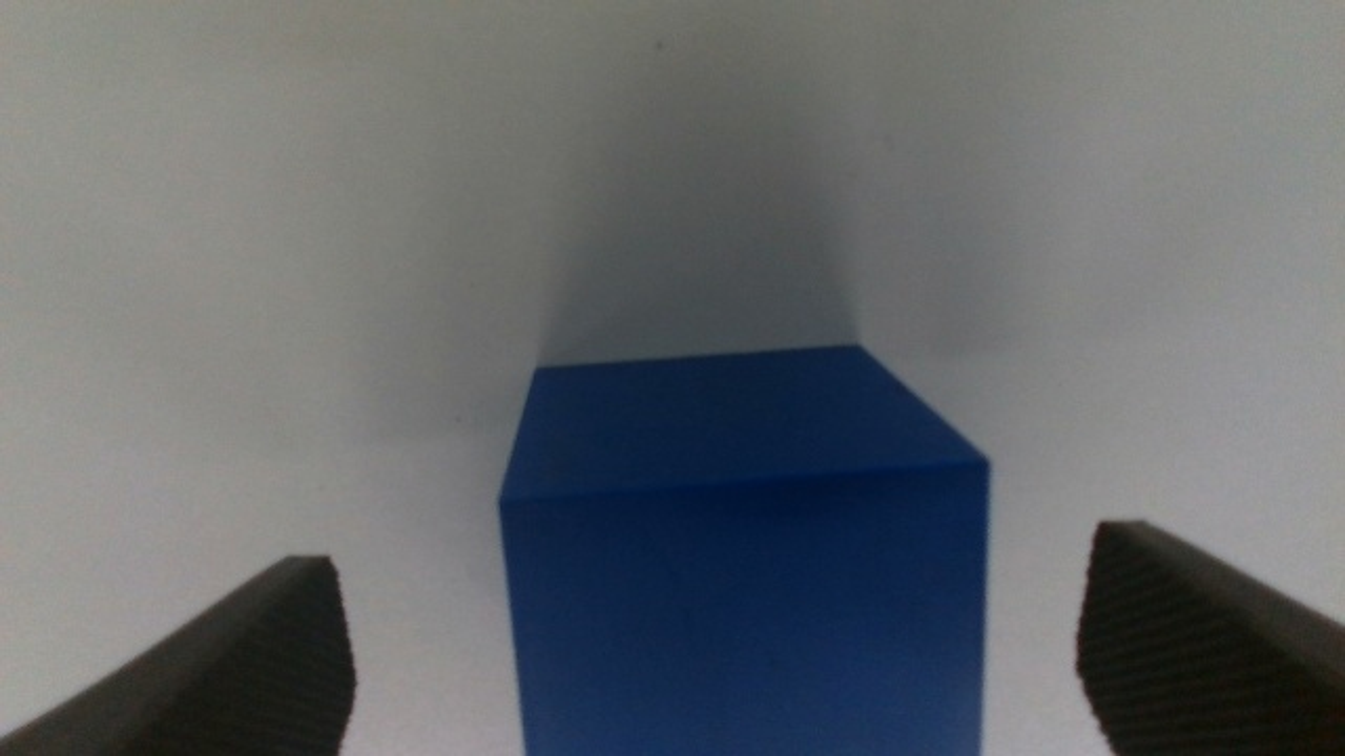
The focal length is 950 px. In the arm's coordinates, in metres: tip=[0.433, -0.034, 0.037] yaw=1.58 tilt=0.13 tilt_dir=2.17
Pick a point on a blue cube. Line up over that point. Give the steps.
Blue cube: at (740, 551)
Spot straight below the gripper: (703, 626)
Error right in the picture ≈ 0.003 m
Error up in the picture ≈ 0.014 m
Picture right, in the arm's axes = (cos(yaw), sin(yaw)) = (cos(1.58), sin(1.58)) = (-0.009, 1.000)
Picture up, in the arm's axes = (-sin(yaw), cos(yaw)) = (-1.000, -0.009)
Move = error right × picture right + error up × picture up = 0.003 × (-0.009, 1.000) + 0.014 × (-1.000, -0.009) = (-0.014, 0.003) m
New position = tip + move = (0.433, -0.034) + (-0.014, 0.003) = (0.419, -0.031) m
Length of the move = √((-0.014)² + 0.003²) = 0.014 m
Lined up to begin with (within 0.02 m)? 0.014 < 0.02, so yes
